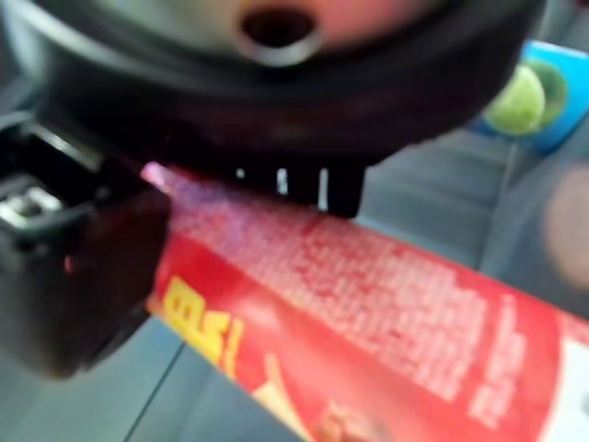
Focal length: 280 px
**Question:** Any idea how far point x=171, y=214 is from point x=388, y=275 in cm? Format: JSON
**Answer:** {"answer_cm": 6.4}

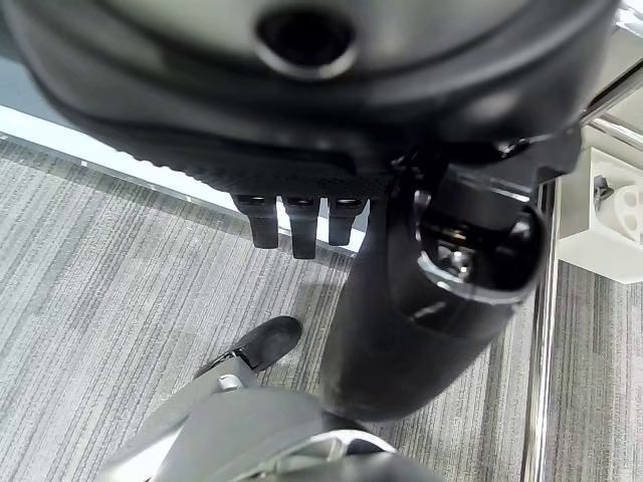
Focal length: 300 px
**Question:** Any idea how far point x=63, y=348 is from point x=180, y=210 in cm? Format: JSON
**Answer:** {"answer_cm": 28.1}

